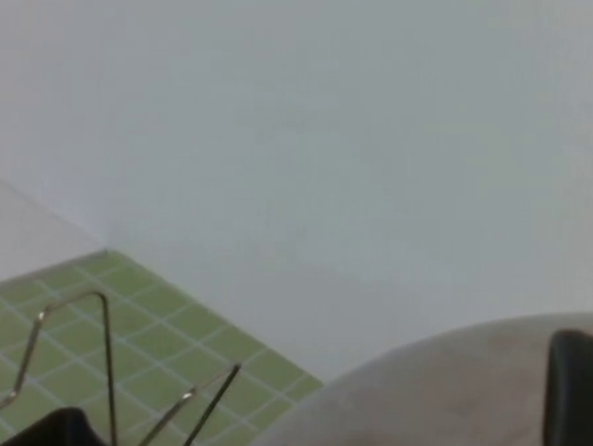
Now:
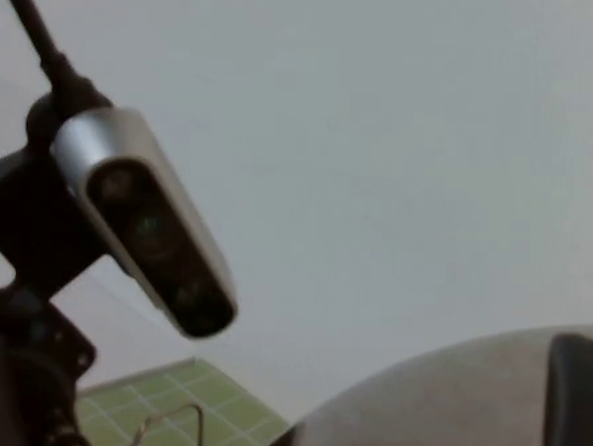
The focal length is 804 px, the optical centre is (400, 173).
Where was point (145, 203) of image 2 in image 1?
moved
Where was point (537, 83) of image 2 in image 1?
out of view
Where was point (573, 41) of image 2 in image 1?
out of view
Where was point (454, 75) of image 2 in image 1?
out of view
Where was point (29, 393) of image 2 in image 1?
out of view
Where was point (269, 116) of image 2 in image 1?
out of view
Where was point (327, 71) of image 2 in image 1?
out of view
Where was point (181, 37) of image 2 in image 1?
out of view
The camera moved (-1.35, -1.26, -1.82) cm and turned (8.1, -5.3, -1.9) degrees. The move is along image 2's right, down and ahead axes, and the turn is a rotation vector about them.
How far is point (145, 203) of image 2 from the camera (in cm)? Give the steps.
Match in image 1: it moved, so can't triangulate
Estimated depth ≈ 24.4 cm
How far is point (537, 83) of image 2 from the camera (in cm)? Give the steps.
Match in image 1: out of view, so can't triangulate
Estimated depth ≈ 47.1 cm
